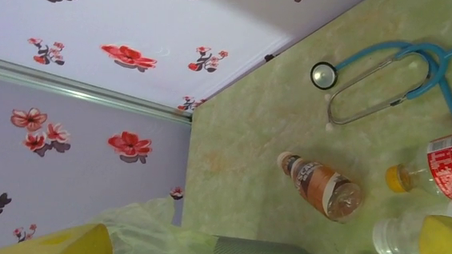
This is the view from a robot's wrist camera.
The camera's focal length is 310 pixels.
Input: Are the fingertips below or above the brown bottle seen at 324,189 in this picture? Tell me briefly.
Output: In the picture, the fingertips are below the brown bottle seen at 324,189.
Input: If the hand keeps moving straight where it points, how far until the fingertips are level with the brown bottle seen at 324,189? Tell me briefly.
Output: 9.4 inches.
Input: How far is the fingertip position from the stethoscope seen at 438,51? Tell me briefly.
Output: Around 14.2 inches to the stethoscope seen at 438,51.
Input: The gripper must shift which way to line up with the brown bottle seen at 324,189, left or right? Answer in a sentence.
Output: The answer is right.
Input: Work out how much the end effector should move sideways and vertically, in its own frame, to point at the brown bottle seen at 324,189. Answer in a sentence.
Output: It's 3.1 inches right and 6.9 inches down.
